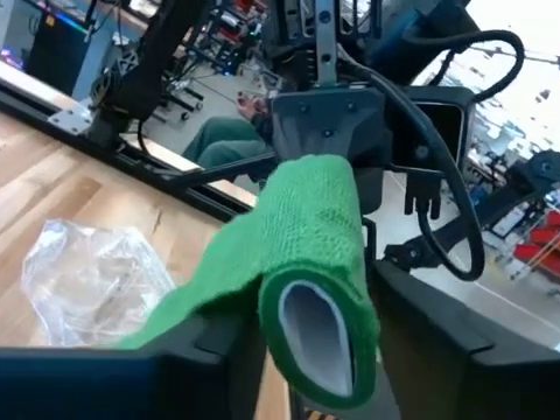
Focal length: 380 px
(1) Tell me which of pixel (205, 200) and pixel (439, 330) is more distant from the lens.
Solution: pixel (205, 200)
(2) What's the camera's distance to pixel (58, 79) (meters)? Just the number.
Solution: 2.204
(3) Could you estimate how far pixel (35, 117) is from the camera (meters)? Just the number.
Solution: 0.597
